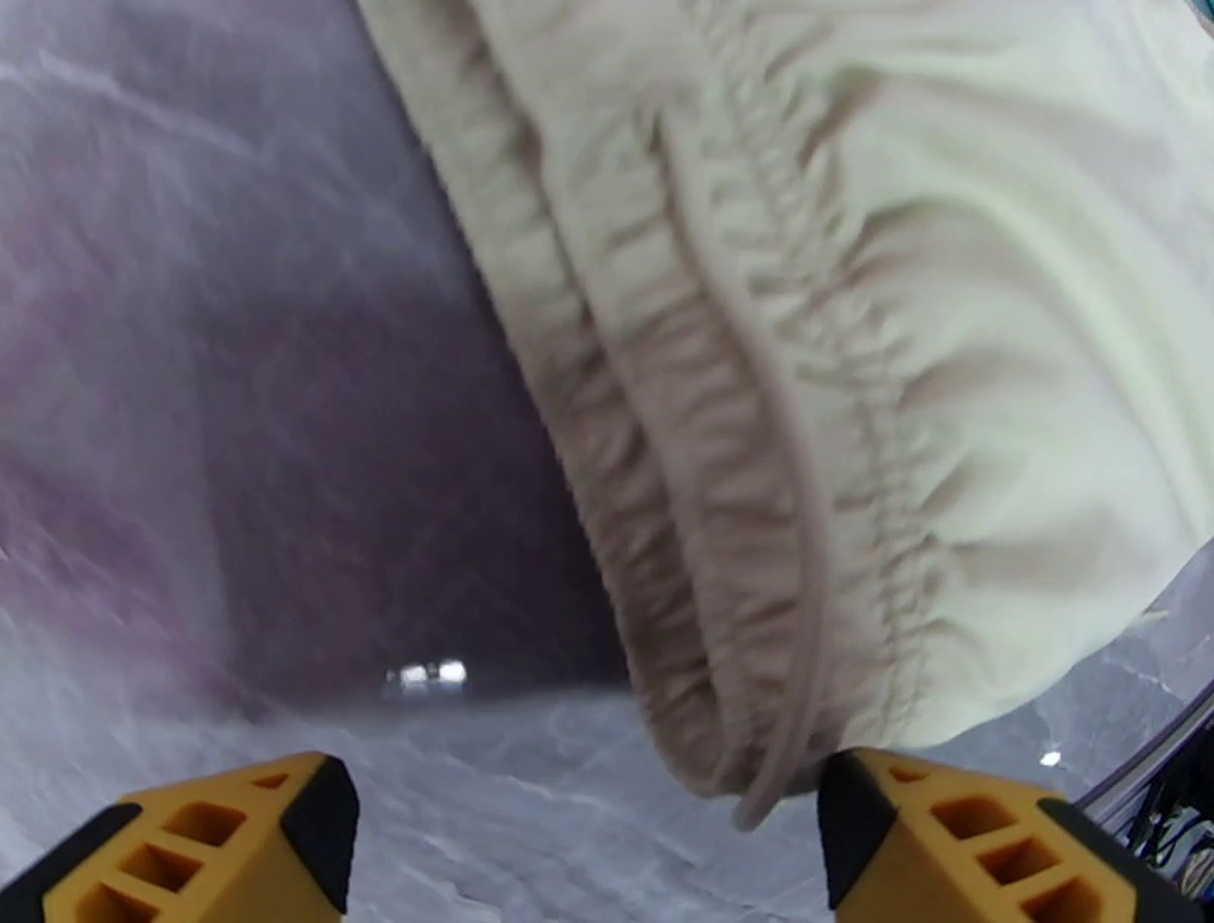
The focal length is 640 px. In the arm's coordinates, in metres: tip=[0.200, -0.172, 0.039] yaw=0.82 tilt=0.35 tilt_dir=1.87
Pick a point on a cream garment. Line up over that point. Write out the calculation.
Cream garment: at (849, 274)
Spot straight below the gripper: (569, 689)
Gap right in the picture: about 0.043 m
Gap up in the picture: about 0.080 m
Picture right, in the arm's axes = (cos(yaw), sin(yaw)) = (cos(0.82), sin(0.82)) = (0.682, 0.731)
Picture up, in the arm's axes = (-sin(yaw), cos(yaw)) = (-0.731, 0.682)
Move = gap right * picture right + gap up * picture up = 0.043 * (0.682, 0.731) + 0.080 * (-0.731, 0.682) = (-0.029, 0.086) m
Goal = tip + move = (0.200, -0.172) + (-0.029, 0.086) = (0.171, -0.086) m
Length of the move = sqrt((-0.029)^2 + 0.086^2) = 0.091 m
Already lined up (within 0.02 m)? 0.091 >= 0.02, so no
